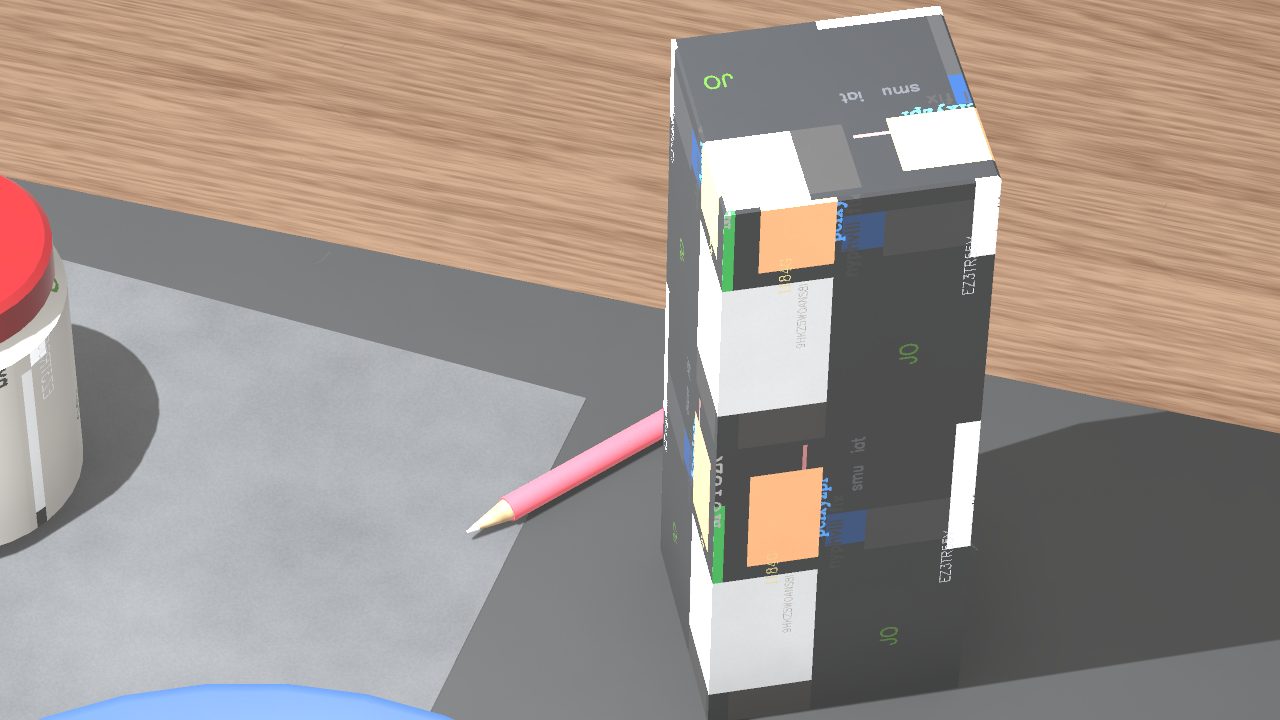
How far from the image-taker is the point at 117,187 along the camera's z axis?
2643mm

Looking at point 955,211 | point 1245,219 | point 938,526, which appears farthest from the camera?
point 1245,219

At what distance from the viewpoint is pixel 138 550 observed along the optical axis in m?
1.515

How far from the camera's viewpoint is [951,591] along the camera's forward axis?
145.1 centimetres

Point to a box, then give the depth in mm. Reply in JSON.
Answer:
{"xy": [824, 358], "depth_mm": 1373}

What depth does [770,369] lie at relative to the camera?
54.00 inches

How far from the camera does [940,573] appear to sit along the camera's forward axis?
4.740ft

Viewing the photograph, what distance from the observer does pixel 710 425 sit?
1.395m

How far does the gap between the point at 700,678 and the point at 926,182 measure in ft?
0.660

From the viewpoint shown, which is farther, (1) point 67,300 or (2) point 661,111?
(2) point 661,111

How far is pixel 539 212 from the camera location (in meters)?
2.634

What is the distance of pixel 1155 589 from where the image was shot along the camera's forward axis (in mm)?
1510

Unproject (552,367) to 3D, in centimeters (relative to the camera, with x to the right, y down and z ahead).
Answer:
(-2.6, 0.2, 156.8)

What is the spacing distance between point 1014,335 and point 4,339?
1178mm

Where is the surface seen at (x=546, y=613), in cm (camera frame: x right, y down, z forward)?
(-2.7, 7.3, 150.1)

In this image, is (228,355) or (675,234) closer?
(675,234)

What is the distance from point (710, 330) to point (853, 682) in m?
0.145

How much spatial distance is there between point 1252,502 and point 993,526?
0.253 feet
